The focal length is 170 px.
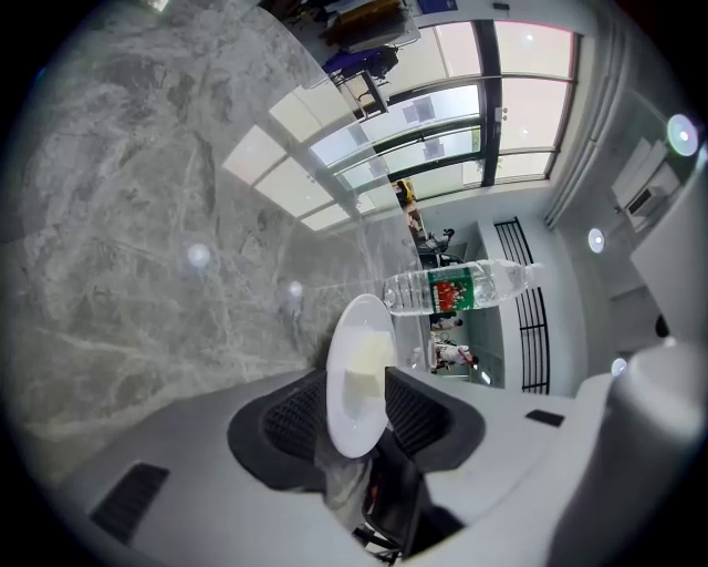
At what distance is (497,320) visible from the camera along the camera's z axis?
3.657 meters

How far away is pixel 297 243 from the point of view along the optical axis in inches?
4.36

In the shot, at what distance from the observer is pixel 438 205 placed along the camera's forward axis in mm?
3757

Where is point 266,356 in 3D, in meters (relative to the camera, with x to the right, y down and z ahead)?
(-0.047, 0.037, 0.078)

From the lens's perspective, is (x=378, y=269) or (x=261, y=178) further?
(x=378, y=269)

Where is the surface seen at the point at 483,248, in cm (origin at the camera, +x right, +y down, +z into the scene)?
(368.6, -105.5, 407.3)

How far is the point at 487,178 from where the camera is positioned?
3.038 meters

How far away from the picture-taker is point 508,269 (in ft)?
0.580

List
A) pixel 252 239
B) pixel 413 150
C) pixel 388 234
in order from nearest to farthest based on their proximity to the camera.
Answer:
pixel 252 239, pixel 388 234, pixel 413 150

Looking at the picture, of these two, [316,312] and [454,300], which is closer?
[316,312]

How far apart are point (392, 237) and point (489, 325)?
5.693 metres

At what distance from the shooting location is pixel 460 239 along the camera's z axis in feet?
16.499

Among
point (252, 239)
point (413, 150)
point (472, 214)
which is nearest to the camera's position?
point (252, 239)

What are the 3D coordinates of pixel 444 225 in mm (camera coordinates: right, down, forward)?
(2606, -1771, 4455)

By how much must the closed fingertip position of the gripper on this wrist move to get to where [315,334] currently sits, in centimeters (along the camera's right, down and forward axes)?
(-3.6, -1.8, 0.4)

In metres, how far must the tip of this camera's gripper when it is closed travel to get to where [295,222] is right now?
0.111

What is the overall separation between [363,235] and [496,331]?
17.676 feet

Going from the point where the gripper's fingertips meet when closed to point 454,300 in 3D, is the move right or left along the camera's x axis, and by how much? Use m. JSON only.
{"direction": "right", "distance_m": 0.122}

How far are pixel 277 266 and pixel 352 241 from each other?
0.109 metres

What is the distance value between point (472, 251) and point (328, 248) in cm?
657.7

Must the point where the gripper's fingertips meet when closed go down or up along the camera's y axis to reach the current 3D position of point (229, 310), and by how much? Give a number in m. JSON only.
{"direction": "up", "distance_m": 0.042}

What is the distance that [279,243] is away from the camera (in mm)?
97

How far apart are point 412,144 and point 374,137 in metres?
0.765

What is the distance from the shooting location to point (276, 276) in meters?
0.092

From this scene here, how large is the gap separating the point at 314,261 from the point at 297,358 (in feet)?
0.228

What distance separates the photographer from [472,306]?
0.652ft

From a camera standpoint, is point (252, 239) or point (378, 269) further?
point (378, 269)
